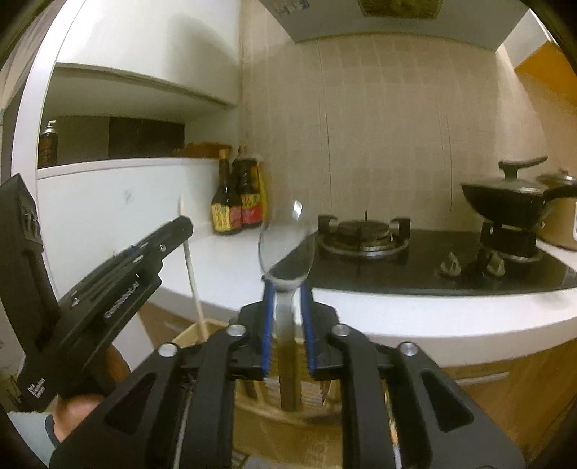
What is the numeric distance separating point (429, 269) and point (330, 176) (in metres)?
0.53

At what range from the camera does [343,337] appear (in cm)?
7.5

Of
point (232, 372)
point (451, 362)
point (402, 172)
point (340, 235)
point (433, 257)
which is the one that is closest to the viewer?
point (232, 372)

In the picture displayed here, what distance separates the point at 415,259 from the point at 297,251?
1.181 ft

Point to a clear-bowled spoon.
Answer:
(287, 245)

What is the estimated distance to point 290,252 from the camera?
4.61 inches

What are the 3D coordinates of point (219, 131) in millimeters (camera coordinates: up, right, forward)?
(449, -295, 861)

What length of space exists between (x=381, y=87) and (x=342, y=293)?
0.72 metres

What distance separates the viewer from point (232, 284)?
0.35 metres

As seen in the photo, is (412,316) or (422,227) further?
(422,227)

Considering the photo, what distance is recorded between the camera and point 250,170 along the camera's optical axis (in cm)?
74.6

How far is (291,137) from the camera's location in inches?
30.82

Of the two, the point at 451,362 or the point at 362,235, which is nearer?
the point at 451,362

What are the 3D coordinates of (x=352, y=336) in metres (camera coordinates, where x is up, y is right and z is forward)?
(-0.038, 0.024, 0.075)

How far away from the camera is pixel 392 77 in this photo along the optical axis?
581 millimetres

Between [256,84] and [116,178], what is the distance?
2.249ft

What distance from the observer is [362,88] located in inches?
25.03

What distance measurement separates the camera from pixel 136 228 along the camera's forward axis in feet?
1.50

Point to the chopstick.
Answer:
[193,281]
